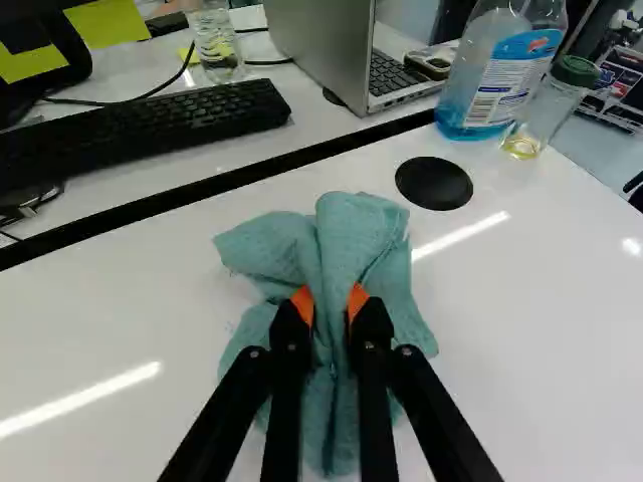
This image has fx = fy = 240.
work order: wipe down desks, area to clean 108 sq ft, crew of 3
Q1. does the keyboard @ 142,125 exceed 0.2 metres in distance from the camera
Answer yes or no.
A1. Yes.

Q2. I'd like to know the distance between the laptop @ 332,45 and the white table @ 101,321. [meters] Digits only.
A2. 0.405

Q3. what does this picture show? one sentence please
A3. a robot gripper with orange-tipped fingers is holding a bunched teal cloth on a glossy white desk.

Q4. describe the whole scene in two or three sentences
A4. a black two-fingered gripper pinches a crumpled teal cloth on a shiny white desk. behind it are a black keyboard, an open silver laptop and a bottle of blue liquid, with a glass jar with a green lid beside it. yellow paper and some black cables are also visible toward the back.

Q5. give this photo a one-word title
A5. wiping

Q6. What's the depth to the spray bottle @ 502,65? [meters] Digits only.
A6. 0.248

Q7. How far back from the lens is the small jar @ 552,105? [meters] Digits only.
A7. 0.257

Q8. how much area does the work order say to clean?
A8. the work order says to clean 108 sq ft.

